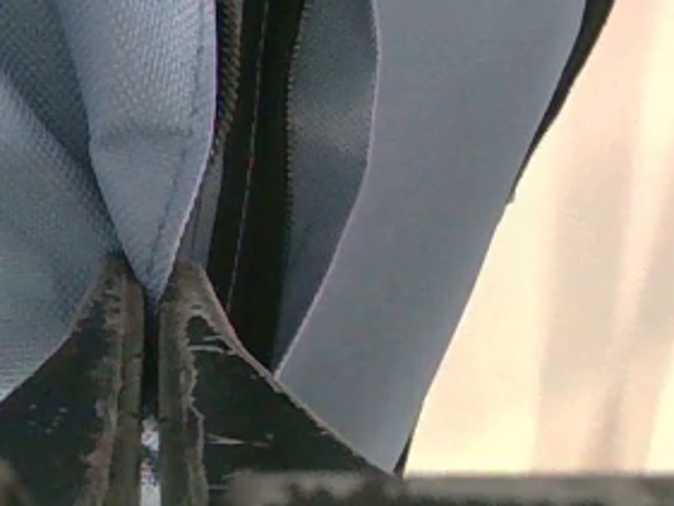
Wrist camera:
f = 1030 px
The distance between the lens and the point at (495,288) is 48.6 centimetres.
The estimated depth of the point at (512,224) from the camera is 48.0 centimetres.
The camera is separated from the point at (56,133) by 20.0 centimetres.
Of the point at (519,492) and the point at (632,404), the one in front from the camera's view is the point at (519,492).
